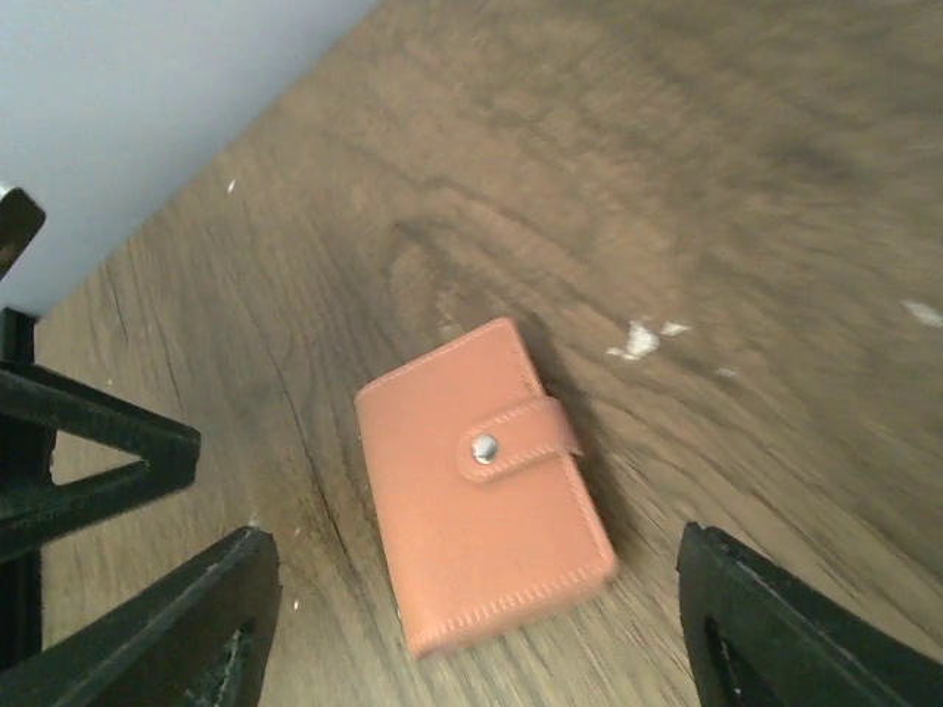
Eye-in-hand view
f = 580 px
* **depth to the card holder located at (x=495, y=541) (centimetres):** 19
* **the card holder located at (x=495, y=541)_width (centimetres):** 8
